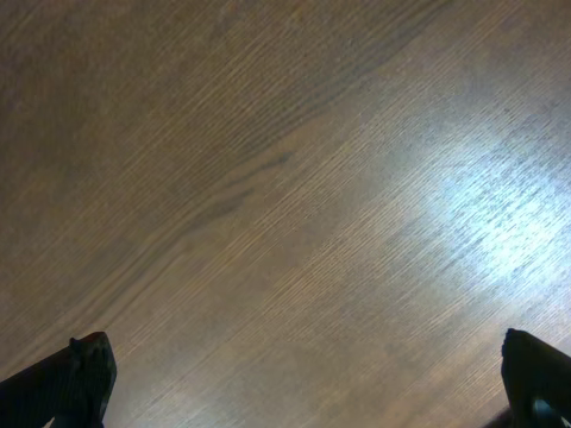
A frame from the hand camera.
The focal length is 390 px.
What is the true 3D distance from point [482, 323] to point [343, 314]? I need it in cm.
approx. 12 cm
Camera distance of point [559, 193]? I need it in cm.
approx. 30 cm
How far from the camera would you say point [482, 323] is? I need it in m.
approx. 0.32 m
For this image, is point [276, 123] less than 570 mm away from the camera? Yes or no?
yes
